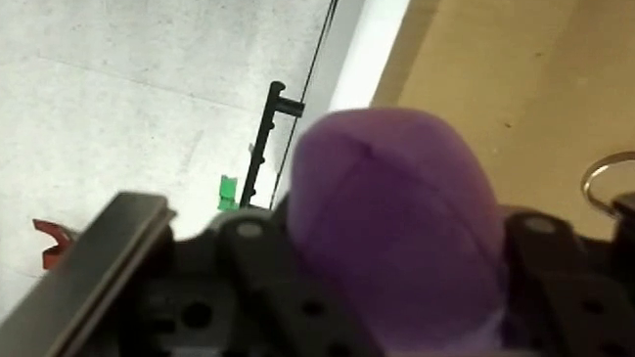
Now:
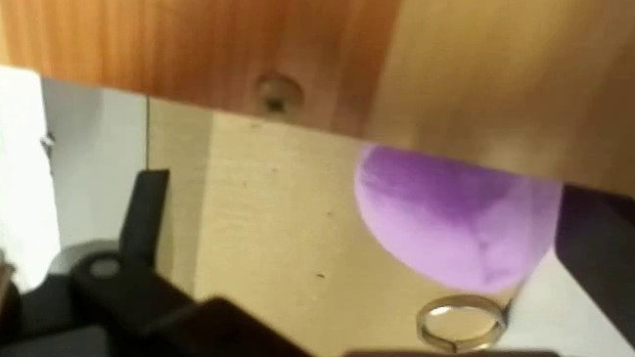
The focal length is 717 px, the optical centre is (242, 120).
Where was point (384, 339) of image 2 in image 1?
[546, 200]
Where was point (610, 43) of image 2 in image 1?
out of view
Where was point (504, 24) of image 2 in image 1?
out of view
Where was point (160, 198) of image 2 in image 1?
on the gripper
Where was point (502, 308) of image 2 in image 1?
out of view
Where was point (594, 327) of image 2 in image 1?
out of view
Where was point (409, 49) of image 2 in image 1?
out of view
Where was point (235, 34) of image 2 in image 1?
out of view
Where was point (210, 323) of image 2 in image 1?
on the gripper
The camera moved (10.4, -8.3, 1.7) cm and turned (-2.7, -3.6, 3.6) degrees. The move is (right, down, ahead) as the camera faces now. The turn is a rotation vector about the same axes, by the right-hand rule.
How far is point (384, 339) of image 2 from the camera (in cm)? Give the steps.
Same point in image 1: (546, 200)
Lens distortion: small
Corrected for the turn = (546, 200) rotated by (2.7, 3.6, -3.6) degrees = (603, 147)
Parallax in x = 603 - 384 = 219 px
Pixels from centre = 603 - 242 = 361 px
Depth = (focal length * move right - pixels from centre * move ahead) / parallax = (717 * 10.4 - 361 * 1.7) / 219 = (7456.8 - 613.7) / 219 = 6843.1 / 219 = 31.2 cm
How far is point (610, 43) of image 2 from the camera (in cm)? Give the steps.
Same point in image 1: out of view, so can't triangulate
Depth by eye: about 9.6 cm
